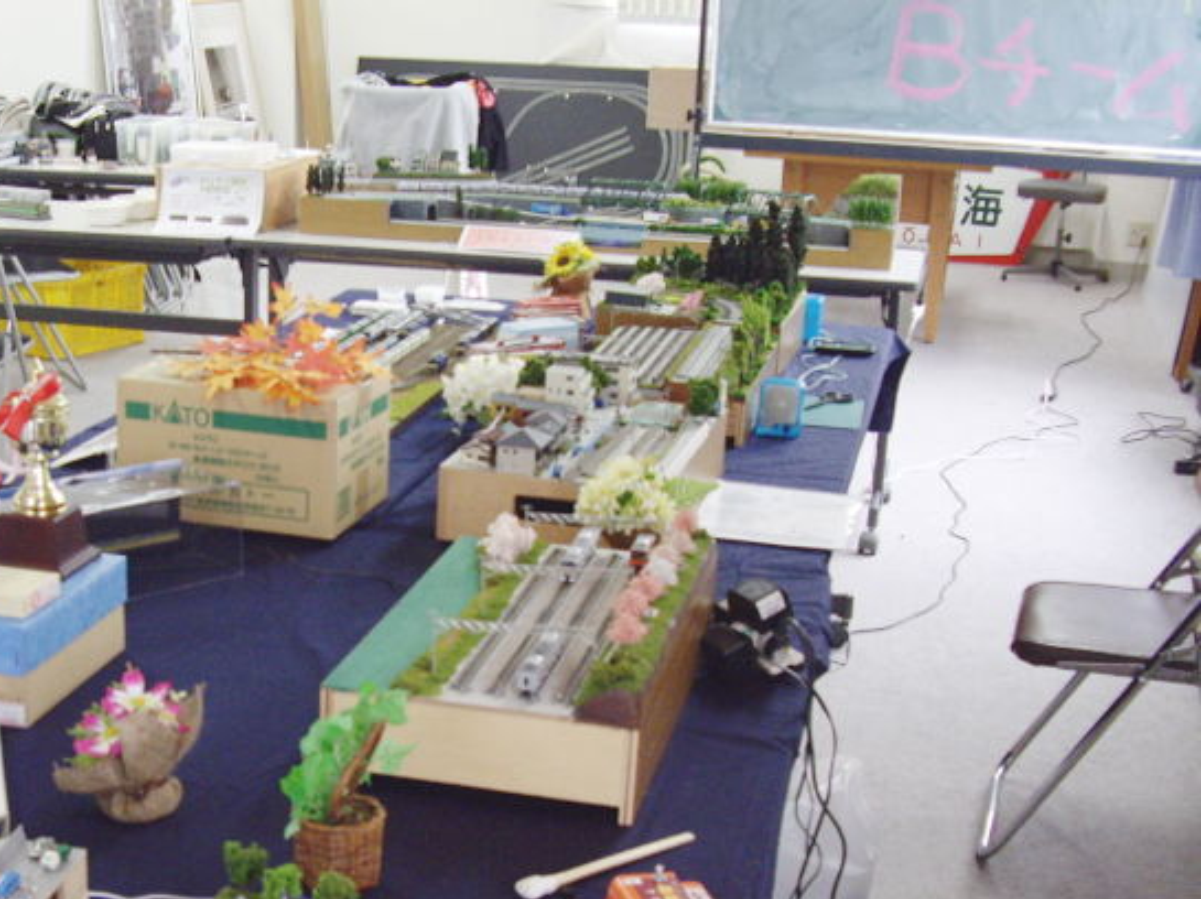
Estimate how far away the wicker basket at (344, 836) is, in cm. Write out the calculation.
Edge pixels: (360, 793), (360, 891)
Real size: about 8.6 cm
Apparent size = 891 - 793 = 98 px
Focal length: about 1930 px
Distance = focal length * real size / apparent size = 1930 * 8.6 / 98 = 169.4 cm
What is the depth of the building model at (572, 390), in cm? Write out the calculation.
Edge pixels: (543, 389), (595, 390)
Real size: about 7.9 cm
Apparent size = sqrt((595 - 543)^2 + (390 - 389)^2) = 52 px
Distance = focal length * real size / apparent size = 1930 * 7.9 / 52 = 293.2 cm
